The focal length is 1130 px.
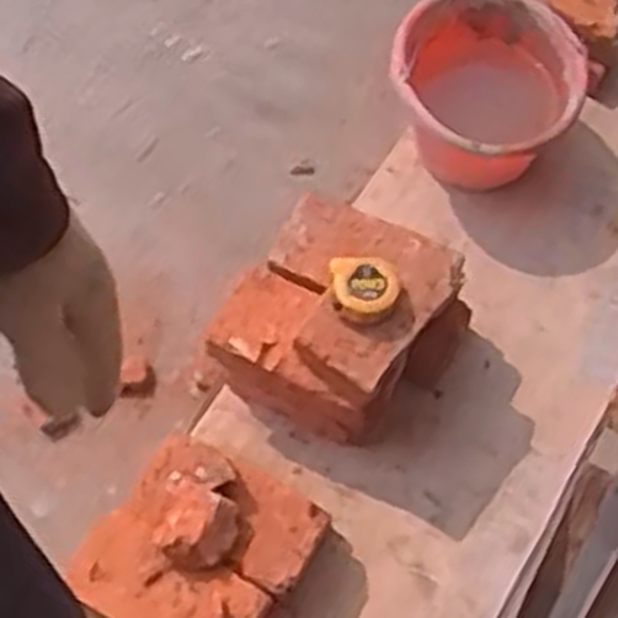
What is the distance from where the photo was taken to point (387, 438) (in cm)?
129.1

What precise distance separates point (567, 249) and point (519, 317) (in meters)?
0.17

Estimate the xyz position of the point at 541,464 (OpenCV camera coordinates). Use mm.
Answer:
(264, 176, 1266)

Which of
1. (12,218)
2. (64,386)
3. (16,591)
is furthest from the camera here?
(16,591)

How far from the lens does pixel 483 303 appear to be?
4.468 ft

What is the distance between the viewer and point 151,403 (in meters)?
2.73

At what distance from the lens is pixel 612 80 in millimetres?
1479

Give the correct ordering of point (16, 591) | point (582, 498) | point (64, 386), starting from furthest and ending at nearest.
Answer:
point (582, 498), point (16, 591), point (64, 386)

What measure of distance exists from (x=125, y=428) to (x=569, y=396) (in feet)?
5.18

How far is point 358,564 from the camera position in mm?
1231

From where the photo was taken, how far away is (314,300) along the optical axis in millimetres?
1189

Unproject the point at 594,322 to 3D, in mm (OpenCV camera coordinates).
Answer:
(342, 16, 1334)

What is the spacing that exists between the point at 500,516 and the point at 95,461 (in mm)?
1600

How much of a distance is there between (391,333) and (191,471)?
0.819 ft

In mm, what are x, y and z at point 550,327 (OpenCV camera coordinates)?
(289, 23, 1336)

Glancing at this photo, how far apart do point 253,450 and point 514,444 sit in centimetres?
29.6

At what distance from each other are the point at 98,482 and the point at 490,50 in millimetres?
1580

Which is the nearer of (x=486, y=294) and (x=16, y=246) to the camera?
(x=16, y=246)

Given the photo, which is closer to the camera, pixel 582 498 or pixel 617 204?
pixel 582 498

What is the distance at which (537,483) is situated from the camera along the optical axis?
1259 millimetres

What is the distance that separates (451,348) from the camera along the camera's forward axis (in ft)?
4.22

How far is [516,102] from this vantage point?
140.3 centimetres

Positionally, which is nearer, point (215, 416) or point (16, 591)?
point (16, 591)
